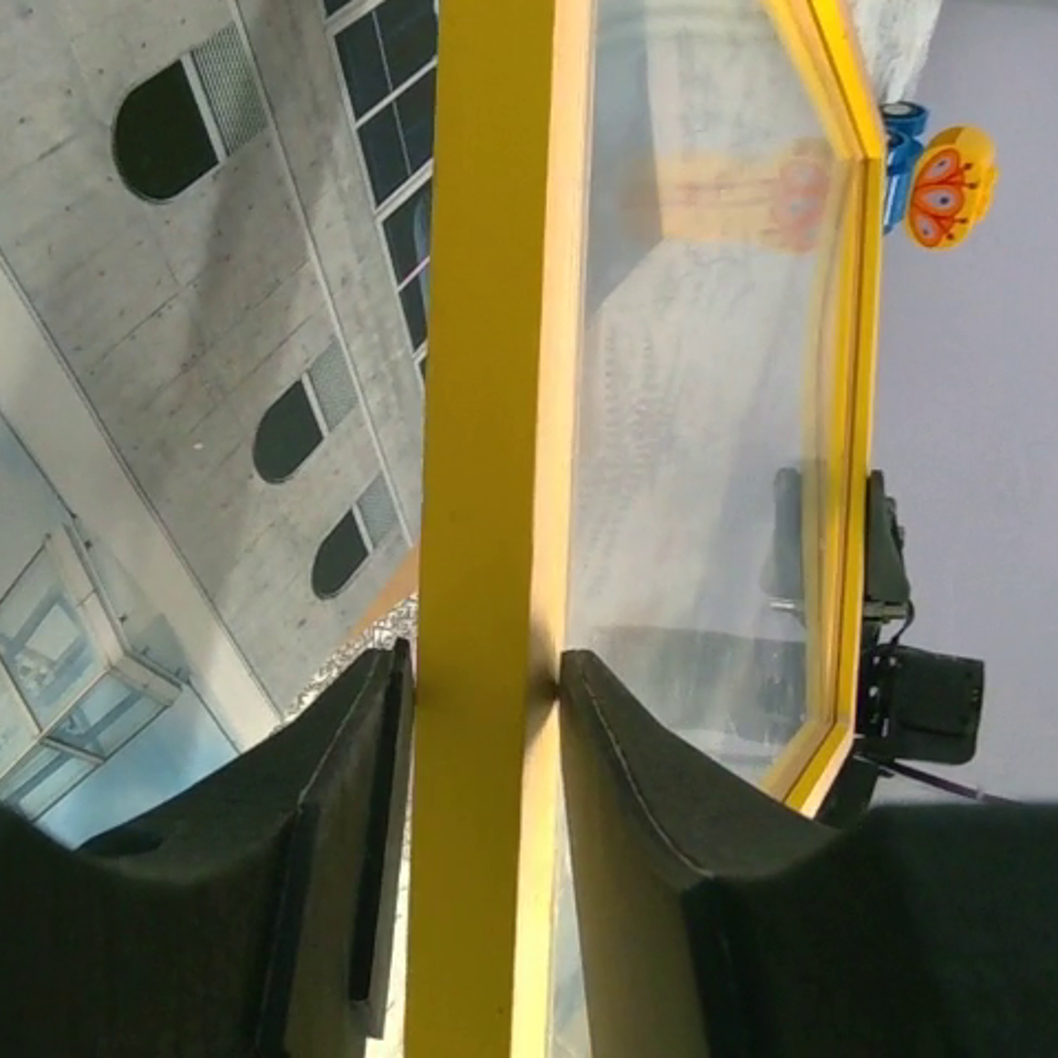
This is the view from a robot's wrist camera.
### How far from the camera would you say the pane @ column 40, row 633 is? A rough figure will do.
15 centimetres

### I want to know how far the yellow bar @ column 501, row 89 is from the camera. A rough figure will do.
13 centimetres

